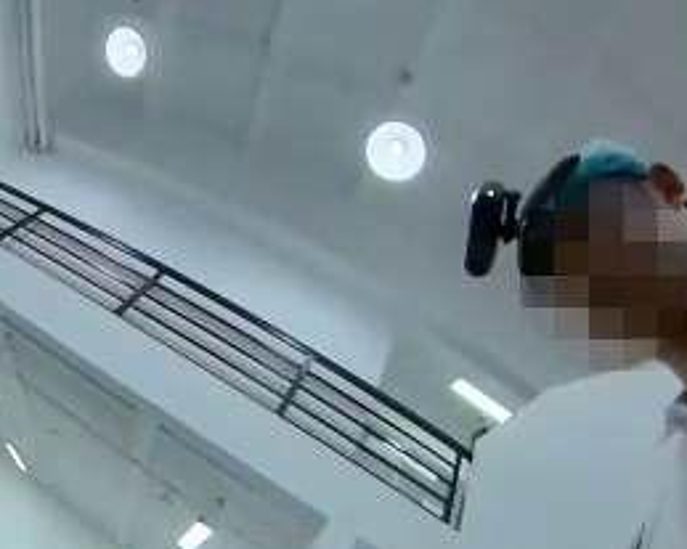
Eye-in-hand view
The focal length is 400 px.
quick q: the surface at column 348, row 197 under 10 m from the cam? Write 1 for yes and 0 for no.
1
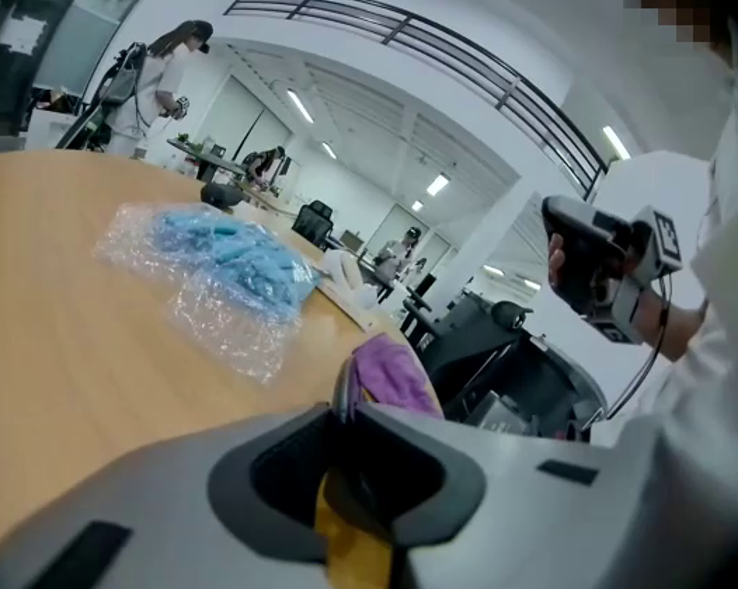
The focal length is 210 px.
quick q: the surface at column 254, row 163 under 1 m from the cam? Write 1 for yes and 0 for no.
0
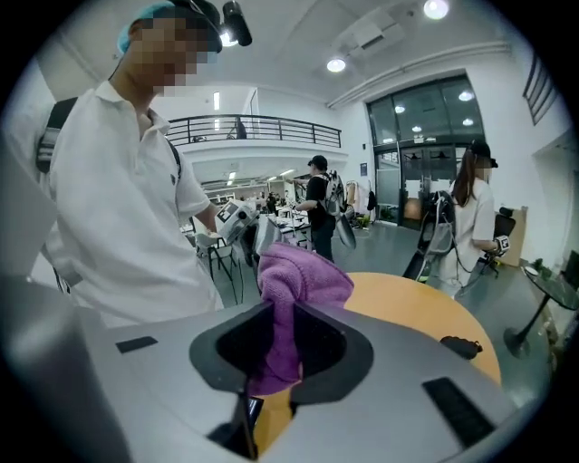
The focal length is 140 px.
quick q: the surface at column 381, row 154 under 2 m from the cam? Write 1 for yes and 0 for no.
0
